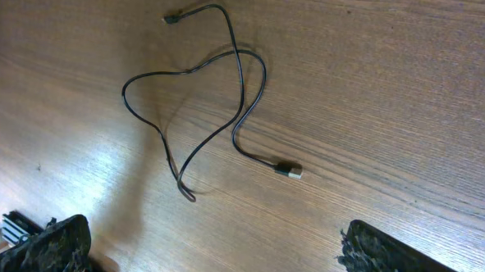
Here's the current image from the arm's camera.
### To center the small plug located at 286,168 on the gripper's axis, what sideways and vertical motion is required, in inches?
Right 2.9 in, down 3.5 in.

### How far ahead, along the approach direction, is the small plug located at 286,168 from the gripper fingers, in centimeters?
18.5 cm.

